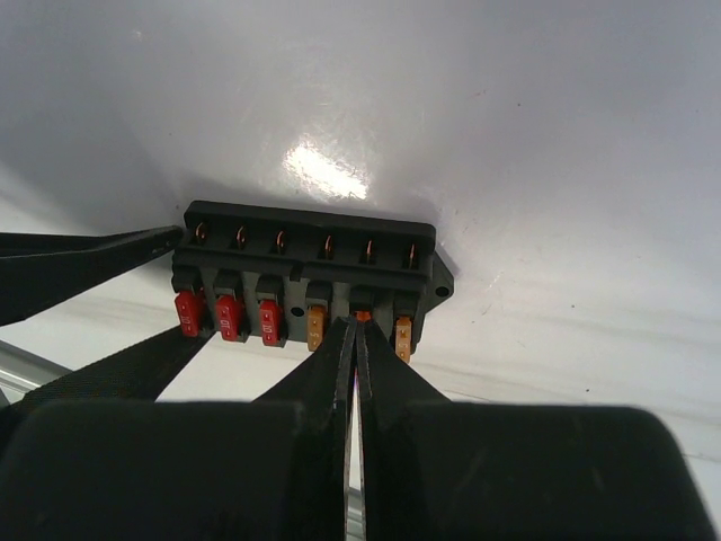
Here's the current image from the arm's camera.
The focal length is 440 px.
Prompt: Which way is the fuse box at column 304, row 265, left or right of the gripper jaws?
Response: left

